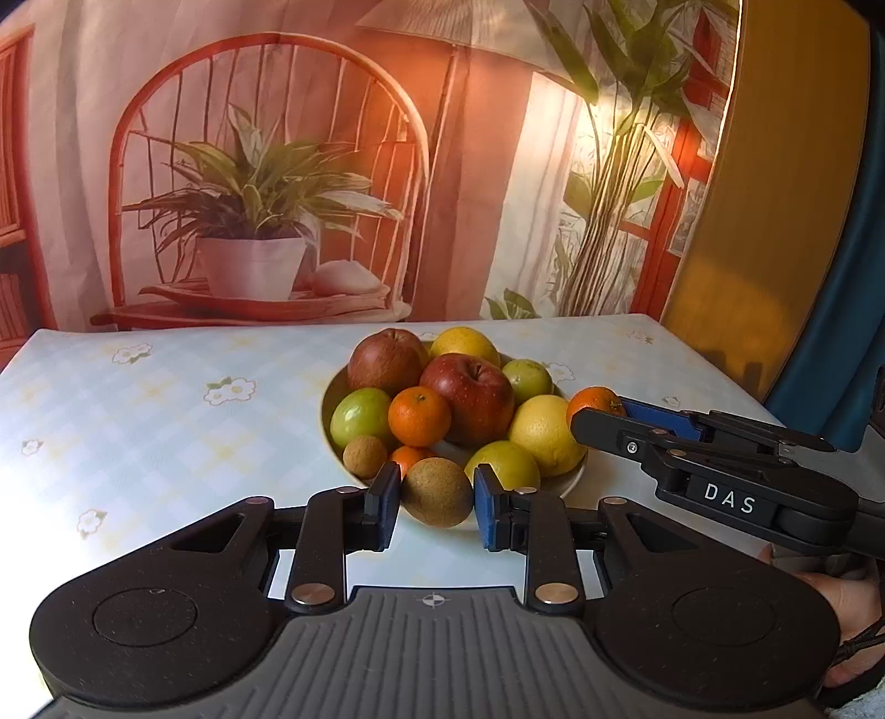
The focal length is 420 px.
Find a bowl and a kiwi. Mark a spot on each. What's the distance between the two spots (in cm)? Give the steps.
Bowl: pixel (569, 483), depth ≈ 25.5 cm
Kiwi: pixel (435, 491), depth ≈ 13.5 cm
Gap in the image plane ≈ 9.4 cm
Depth gap = 25.5 − 13.5 = 12.0 cm
Straight-line distance = √(gap in the image plane² + depth gap²) = √(9.4² + 12.0²) = 15.2 cm
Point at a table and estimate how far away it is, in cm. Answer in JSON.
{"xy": [166, 442], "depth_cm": 25.8}
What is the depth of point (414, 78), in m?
0.384
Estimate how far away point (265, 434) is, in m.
0.285
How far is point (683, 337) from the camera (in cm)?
71.1
